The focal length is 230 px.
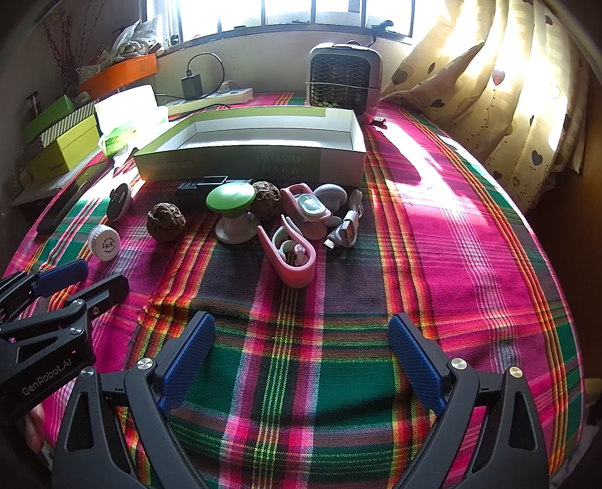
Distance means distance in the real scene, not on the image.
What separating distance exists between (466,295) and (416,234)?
6.1 centimetres

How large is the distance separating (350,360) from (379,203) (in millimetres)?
133

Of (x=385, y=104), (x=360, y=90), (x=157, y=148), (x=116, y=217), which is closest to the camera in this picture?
(x=116, y=217)

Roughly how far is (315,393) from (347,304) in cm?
5.3

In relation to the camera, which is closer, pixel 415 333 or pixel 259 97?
pixel 415 333

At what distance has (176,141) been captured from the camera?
0.870 ft

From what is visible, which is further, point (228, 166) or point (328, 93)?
point (328, 93)

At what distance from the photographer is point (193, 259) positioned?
0.481 feet

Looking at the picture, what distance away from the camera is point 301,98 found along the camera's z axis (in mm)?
462

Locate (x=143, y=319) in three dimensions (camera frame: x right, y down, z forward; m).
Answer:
(-0.095, 0.042, 0.115)

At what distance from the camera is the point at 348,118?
27.4 cm

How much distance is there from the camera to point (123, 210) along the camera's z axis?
0.169 m

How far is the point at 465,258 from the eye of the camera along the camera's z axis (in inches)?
5.75

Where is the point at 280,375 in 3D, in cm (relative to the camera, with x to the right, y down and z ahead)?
(-0.9, 5.9, 10.0)

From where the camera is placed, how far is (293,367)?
10.3 cm

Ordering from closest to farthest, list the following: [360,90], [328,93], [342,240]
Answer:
[342,240] < [360,90] < [328,93]

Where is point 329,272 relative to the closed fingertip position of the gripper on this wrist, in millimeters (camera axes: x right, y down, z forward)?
(17, -24, 11)

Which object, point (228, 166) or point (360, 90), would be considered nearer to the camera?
point (228, 166)

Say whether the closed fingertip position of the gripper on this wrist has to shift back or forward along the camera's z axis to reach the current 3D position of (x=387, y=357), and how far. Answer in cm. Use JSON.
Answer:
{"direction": "back", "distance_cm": 2.5}

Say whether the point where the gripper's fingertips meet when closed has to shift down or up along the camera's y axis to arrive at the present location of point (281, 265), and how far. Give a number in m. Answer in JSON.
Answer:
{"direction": "up", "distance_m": 0.029}

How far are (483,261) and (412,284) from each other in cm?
7.9

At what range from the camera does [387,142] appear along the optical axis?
0.280 meters

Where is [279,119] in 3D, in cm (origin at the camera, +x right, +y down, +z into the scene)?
(-2.7, -18.7, 28.8)

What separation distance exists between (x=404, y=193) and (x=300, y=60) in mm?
571

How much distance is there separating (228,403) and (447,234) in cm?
19.3

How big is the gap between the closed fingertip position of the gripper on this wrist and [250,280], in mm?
37

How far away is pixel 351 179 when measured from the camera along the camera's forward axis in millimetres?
193
